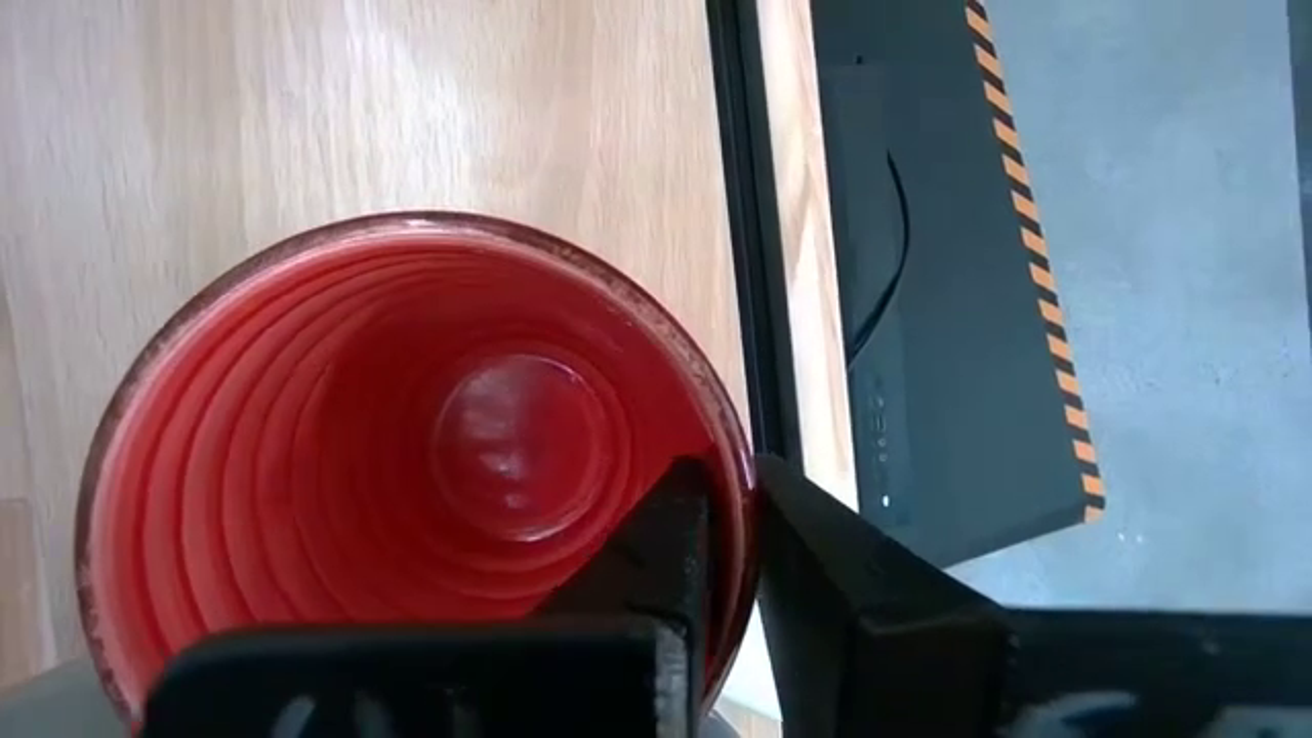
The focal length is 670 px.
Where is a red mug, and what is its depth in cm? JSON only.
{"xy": [406, 408], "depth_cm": 14.1}
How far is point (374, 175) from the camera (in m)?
0.185
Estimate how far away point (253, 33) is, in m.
0.180
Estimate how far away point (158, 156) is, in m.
0.178
